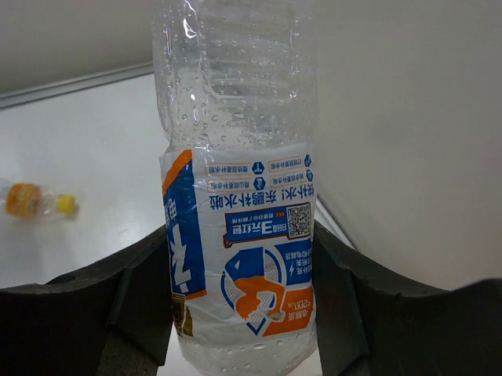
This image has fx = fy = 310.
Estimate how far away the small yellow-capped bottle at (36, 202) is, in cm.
51.4
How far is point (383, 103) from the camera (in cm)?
41.7
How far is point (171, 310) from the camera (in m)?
0.112
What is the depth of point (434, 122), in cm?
36.3
